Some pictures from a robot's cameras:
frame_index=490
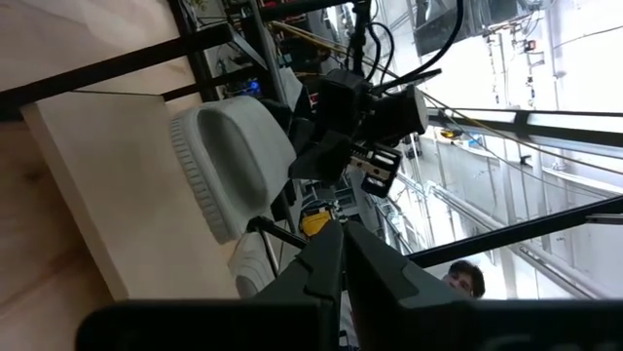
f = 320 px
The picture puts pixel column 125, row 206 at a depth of 27.4 centimetres.
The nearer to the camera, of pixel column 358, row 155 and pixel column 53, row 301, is pixel column 53, row 301.
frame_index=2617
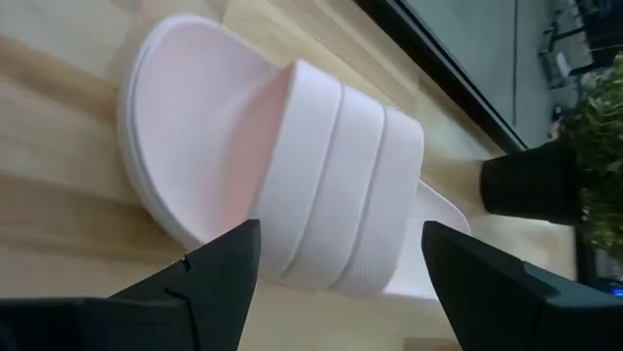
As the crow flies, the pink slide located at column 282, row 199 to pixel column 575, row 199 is 28.8 centimetres.
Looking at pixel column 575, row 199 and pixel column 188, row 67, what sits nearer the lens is pixel column 188, row 67.
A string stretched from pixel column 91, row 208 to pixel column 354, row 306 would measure 15.8 centimetres.
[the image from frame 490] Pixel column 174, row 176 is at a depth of 37.1 centimetres.
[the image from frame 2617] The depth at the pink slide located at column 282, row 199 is 12.2 centimetres.
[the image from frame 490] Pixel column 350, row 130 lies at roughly 36.2 centimetres from the camera.
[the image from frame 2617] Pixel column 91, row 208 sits 12.1 centimetres from the camera.
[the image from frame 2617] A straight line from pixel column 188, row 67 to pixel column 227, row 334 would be 11.3 centimetres long.
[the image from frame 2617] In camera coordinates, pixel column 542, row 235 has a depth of 45.4 centimetres.
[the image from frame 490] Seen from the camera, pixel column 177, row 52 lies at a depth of 20.3 centimetres.
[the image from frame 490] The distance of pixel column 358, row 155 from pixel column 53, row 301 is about 29.1 centimetres.
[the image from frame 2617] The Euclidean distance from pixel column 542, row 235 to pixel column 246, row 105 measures 48.8 centimetres.
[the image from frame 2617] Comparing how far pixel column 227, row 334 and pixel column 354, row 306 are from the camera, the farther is pixel column 354, row 306.
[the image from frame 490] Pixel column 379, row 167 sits 35.4 centimetres from the camera.
